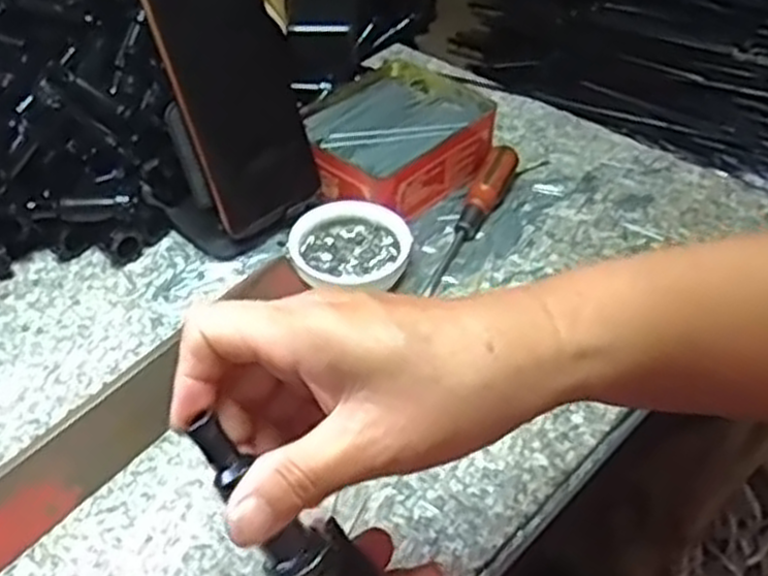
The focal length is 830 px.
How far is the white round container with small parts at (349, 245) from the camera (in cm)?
51.3
